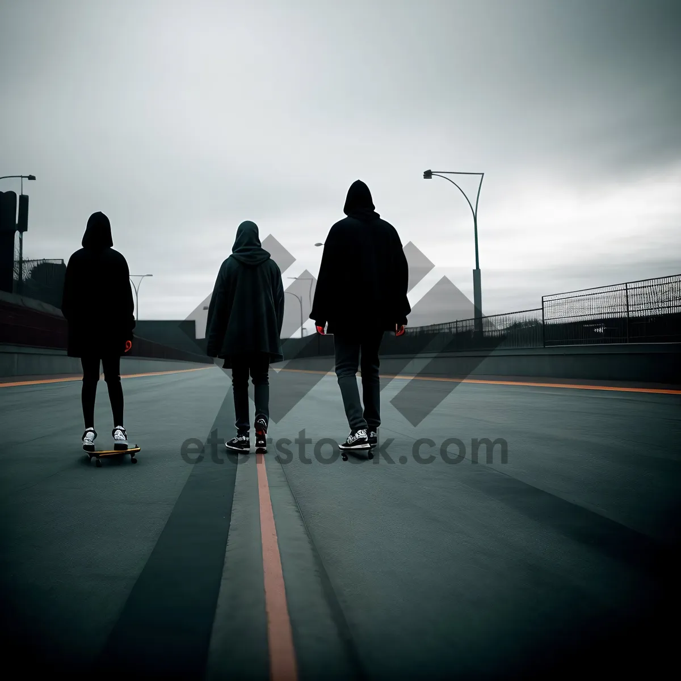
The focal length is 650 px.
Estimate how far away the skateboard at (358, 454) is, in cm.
554.9
